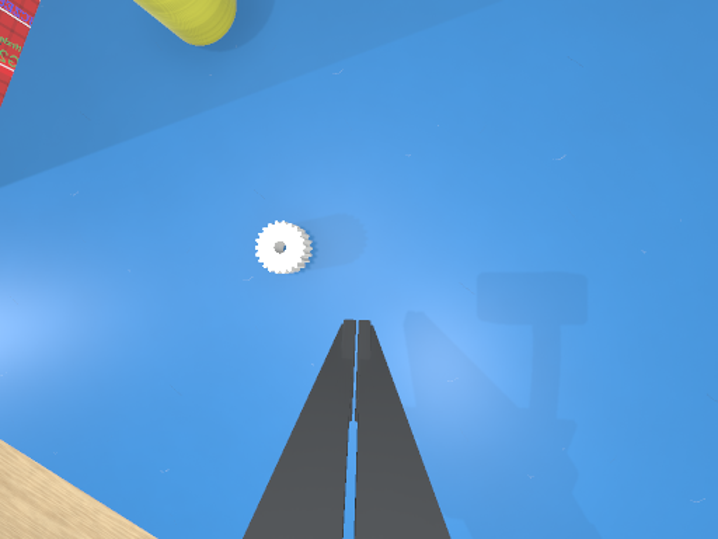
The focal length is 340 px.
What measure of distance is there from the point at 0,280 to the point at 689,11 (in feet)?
1.84

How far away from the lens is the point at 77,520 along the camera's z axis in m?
1.18

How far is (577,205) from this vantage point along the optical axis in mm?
229

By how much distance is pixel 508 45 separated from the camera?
235 millimetres

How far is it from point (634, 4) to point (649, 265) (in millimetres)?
173

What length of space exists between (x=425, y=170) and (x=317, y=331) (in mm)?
143

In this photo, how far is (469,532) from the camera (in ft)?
0.78

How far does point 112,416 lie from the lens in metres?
0.28

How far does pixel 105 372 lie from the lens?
0.28 m

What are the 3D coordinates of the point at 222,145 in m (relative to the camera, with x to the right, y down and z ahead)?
(-0.107, -0.097, 0.265)

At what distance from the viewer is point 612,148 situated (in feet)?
0.74

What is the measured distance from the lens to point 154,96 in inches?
10.77

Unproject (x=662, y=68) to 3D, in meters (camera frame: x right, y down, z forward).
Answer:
(0.199, -0.132, 0.222)

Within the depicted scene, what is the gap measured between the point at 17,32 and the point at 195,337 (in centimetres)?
52.3

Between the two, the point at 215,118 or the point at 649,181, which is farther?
the point at 215,118

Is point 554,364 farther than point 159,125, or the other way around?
point 159,125

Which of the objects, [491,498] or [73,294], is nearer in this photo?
[491,498]
